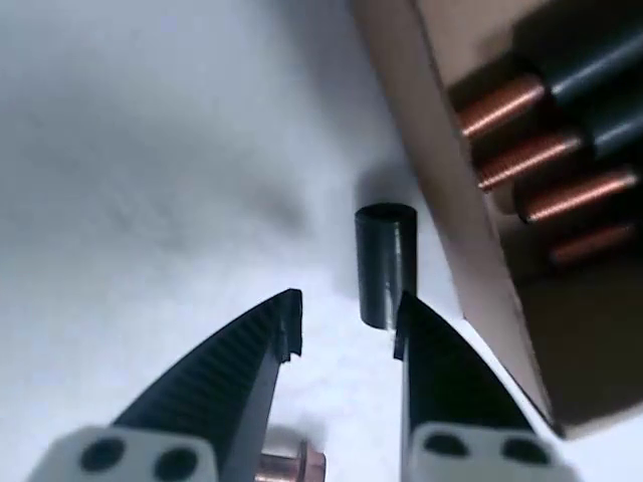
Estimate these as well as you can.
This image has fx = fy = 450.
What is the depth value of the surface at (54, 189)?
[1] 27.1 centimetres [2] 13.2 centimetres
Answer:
2
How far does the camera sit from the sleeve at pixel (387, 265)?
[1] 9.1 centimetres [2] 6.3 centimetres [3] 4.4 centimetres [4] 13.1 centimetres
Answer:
4
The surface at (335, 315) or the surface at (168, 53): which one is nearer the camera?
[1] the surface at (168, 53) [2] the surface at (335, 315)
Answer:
1
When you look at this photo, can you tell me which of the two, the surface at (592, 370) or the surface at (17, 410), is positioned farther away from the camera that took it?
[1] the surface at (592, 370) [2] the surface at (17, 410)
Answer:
2
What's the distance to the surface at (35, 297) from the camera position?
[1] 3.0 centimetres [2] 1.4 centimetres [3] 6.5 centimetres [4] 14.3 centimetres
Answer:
4
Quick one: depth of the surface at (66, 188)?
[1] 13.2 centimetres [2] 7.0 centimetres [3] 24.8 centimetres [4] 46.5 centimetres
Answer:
1
